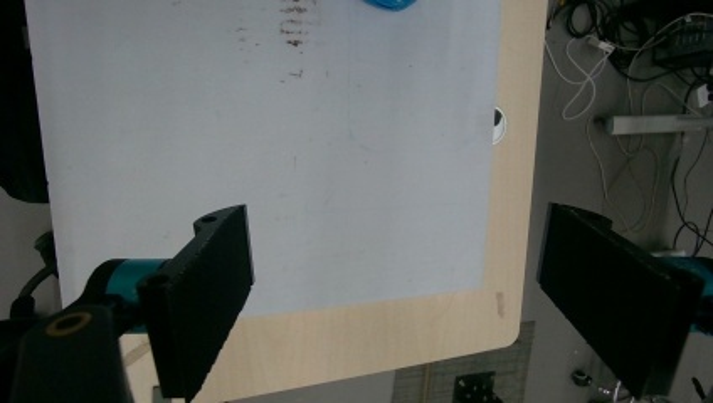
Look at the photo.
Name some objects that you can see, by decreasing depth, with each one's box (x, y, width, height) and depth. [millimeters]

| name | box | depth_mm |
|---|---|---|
| white cable | [585, 118, 74, 115] | 1565 |
| white cable | [545, 39, 65, 82] | 1344 |
| black cable | [20, 265, 37, 32] | 799 |

